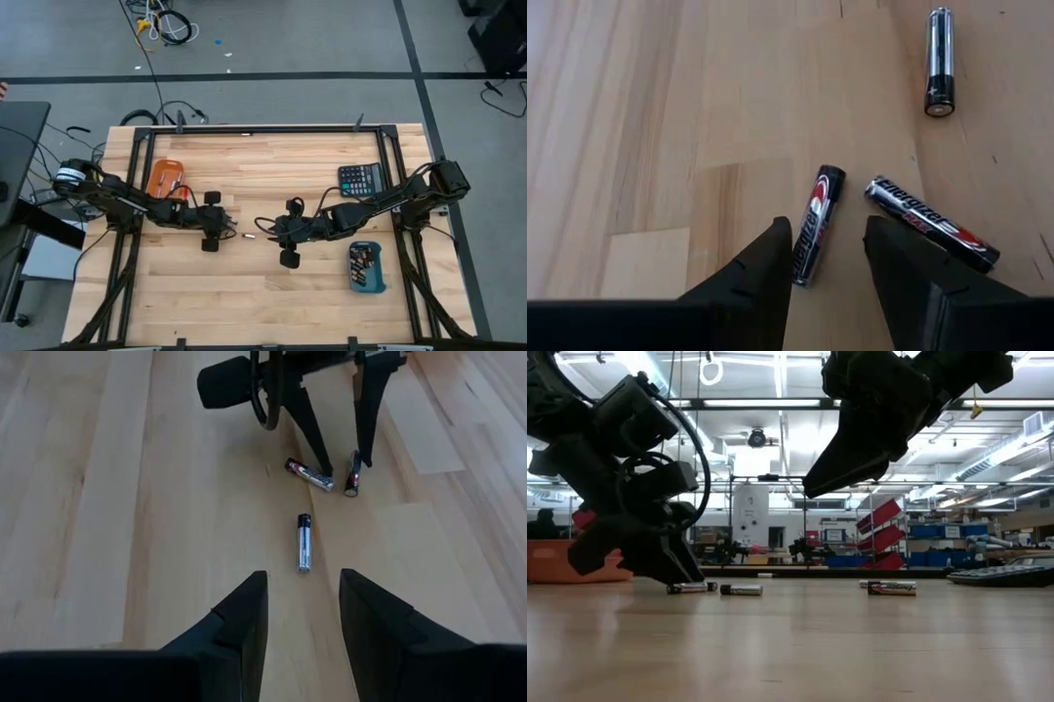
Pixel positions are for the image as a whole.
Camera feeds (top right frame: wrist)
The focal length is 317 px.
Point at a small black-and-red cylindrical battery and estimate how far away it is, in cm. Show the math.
Location: (816, 224)
Edges: (797, 285), (834, 166)
Span in the image = √((834 − 797)² + (285 − 166)²) = 125 px
True span ≈ 4.3 cm
Distance = focal length × true span / span in the image = 317 × 4.3 / 125 = 10.9 cm
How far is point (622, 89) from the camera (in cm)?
17.3
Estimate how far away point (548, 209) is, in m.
0.160
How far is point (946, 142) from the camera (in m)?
0.112
